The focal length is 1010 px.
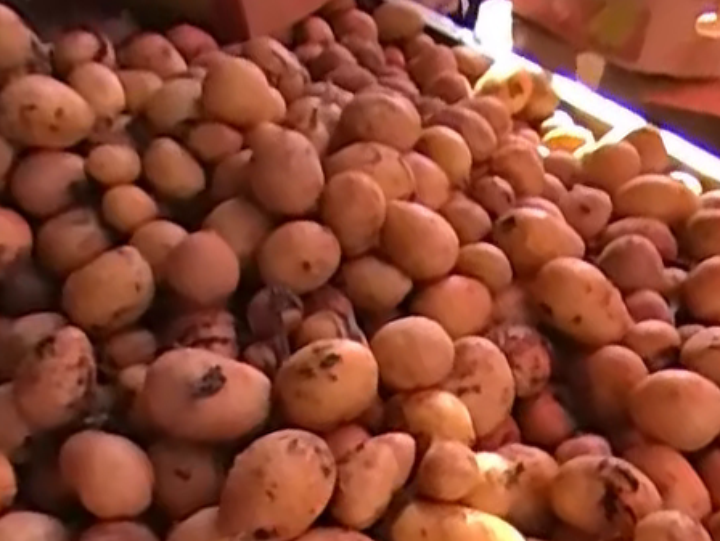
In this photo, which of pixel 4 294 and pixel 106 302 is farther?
pixel 4 294

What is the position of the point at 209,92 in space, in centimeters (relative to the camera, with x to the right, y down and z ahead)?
(-8.9, -10.5, 60.1)

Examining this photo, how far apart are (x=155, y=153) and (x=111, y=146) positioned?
0.141 feet

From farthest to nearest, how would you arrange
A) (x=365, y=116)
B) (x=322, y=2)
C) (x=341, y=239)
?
1. (x=322, y=2)
2. (x=365, y=116)
3. (x=341, y=239)

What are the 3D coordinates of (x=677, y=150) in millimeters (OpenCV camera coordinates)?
(262, -99, 837)

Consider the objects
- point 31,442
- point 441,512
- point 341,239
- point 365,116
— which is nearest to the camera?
point 441,512

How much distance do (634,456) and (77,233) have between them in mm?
337

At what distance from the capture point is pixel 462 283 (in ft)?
1.948

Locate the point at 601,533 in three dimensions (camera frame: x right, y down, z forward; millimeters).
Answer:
(116, 126, 477)

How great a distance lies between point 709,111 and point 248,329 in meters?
1.600

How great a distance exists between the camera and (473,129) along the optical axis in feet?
2.262

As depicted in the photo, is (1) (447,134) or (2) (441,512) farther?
(1) (447,134)

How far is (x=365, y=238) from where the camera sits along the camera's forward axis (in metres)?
0.590

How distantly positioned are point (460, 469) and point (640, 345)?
18.3 cm

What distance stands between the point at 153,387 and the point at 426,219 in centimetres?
19.2

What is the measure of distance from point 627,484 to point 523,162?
285mm

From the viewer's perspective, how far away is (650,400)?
53.3 centimetres

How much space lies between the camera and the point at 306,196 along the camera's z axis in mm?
565

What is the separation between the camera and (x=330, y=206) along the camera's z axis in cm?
57.2

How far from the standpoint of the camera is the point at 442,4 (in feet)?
4.112

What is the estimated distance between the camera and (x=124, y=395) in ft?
1.685

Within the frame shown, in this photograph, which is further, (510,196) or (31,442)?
(510,196)

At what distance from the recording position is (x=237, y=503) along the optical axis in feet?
1.396
